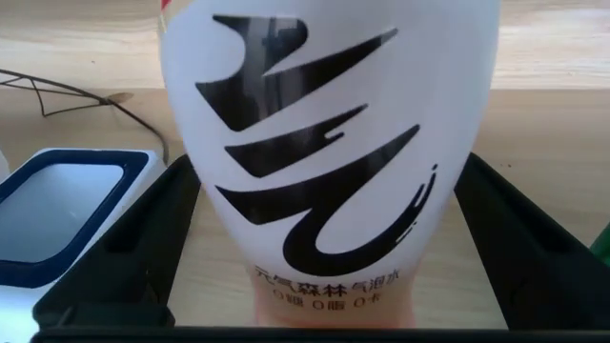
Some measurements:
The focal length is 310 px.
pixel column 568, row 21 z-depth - 32.8cm.
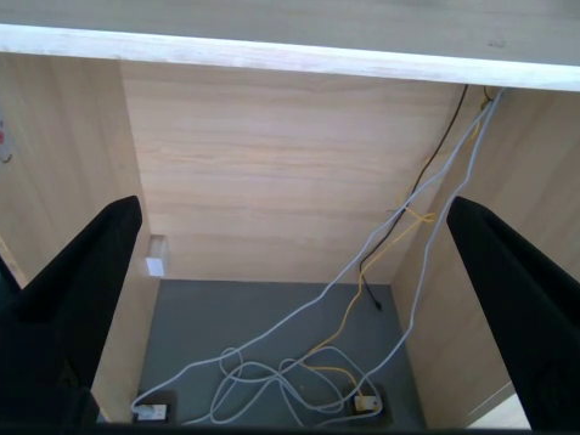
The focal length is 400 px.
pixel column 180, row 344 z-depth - 115.2cm.
